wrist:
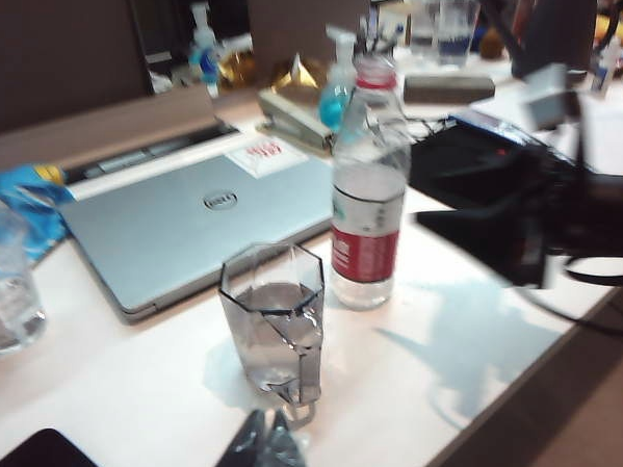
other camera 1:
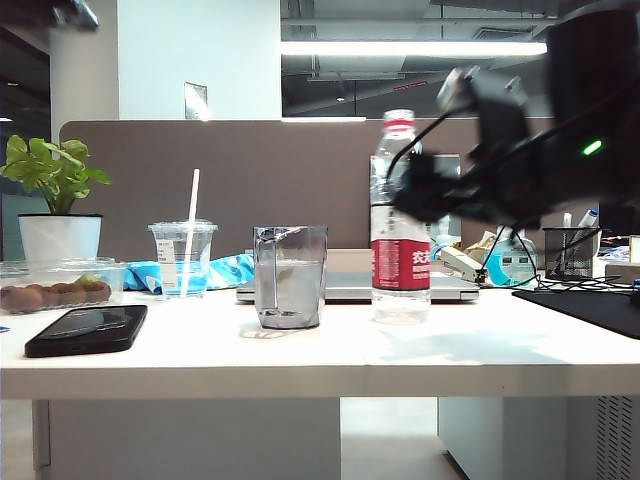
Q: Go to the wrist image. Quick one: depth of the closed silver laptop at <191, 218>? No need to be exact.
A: 21 inches.
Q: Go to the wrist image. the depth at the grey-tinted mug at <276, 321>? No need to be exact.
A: 12 inches.
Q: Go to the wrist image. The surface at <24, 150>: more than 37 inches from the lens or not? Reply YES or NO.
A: NO.
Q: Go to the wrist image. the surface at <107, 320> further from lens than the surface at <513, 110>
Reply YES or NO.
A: NO.
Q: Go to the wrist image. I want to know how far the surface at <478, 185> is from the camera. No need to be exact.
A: 14 inches.
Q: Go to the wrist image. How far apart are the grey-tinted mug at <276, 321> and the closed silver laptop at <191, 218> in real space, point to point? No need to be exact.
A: 11 inches.
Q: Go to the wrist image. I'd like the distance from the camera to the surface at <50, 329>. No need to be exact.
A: 17 inches.
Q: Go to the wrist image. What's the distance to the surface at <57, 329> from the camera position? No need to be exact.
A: 17 inches.
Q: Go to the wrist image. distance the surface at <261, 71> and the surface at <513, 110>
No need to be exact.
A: 18 inches.
